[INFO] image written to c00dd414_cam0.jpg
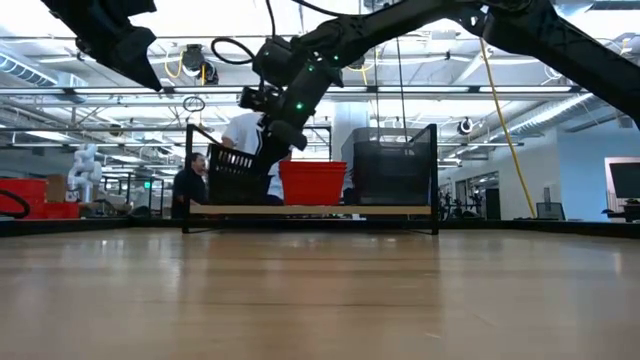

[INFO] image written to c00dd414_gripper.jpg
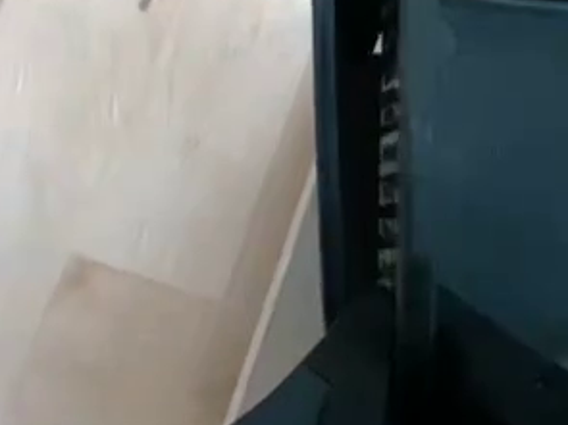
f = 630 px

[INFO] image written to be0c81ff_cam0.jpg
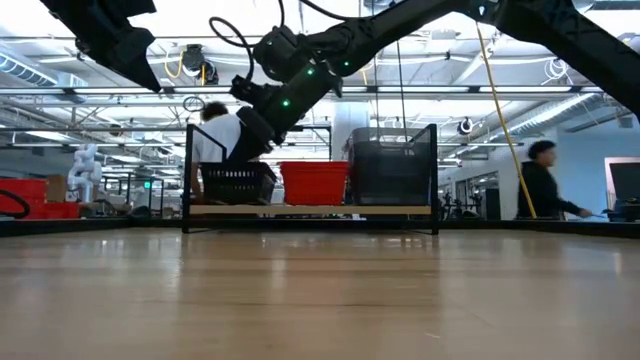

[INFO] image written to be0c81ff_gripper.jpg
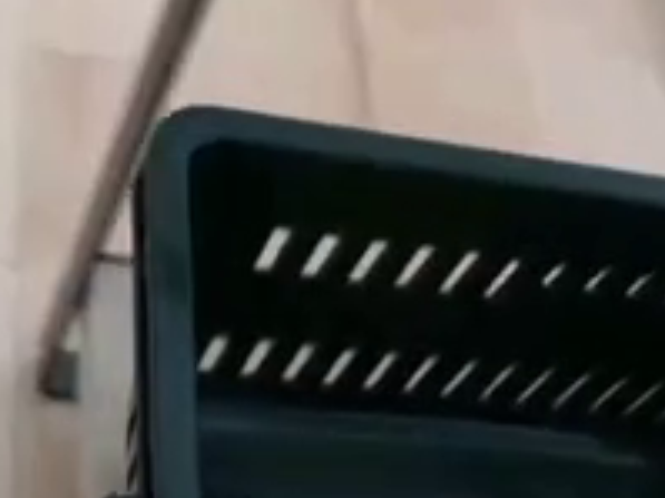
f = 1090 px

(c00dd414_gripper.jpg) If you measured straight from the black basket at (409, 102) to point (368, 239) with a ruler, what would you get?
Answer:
7.4 centimeters
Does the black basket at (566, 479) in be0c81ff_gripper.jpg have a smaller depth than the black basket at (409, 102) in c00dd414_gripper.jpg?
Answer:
No
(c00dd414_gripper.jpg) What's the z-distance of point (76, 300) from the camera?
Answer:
18.2 centimeters
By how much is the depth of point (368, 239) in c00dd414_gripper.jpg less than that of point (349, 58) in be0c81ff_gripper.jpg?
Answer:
14.9 centimeters
